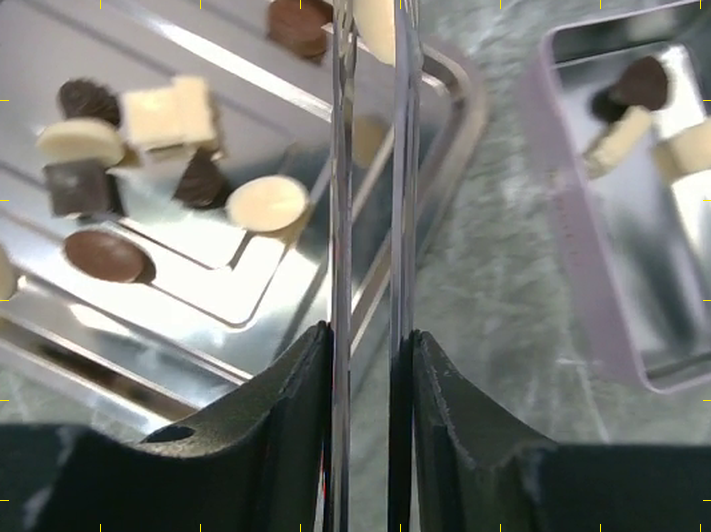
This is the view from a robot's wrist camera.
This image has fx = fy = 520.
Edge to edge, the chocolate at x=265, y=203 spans 28 mm.
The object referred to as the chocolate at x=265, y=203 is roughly 41 mm long.
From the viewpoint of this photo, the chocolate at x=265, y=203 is 265 mm away.
